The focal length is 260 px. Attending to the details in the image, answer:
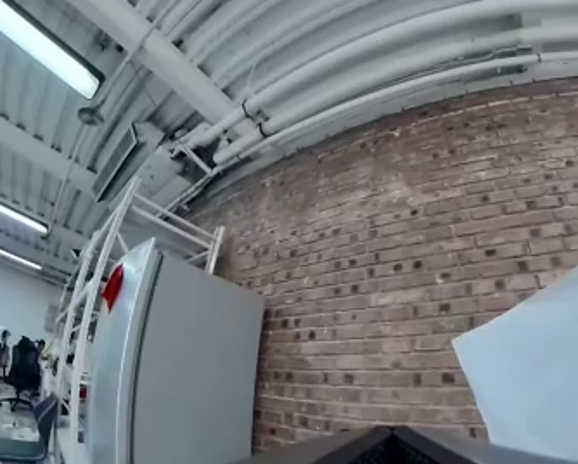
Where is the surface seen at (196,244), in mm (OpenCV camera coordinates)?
(-580, 69, 1714)

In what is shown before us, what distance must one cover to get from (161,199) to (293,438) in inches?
91.89

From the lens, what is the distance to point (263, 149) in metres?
2.092

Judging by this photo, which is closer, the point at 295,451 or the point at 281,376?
the point at 295,451

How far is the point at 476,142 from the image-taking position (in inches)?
36.32

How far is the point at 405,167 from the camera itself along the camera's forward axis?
111.0 cm

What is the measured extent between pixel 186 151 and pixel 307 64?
109.9cm

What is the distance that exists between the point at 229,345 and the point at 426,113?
4.669 ft

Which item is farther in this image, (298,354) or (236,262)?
(236,262)

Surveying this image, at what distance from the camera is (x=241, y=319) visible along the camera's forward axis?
1.063 m

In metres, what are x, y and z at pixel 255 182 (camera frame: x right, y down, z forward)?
(-0.240, -0.347, 1.951)

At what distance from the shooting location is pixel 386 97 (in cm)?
125.6

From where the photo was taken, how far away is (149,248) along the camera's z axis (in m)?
0.879

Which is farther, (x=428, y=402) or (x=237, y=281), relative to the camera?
(x=237, y=281)

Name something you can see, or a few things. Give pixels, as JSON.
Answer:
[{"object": "sheet", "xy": [577, 373]}]

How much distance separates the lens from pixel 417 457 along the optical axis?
0.193ft

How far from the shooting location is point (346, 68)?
134.3 cm

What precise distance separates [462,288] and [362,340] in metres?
0.402
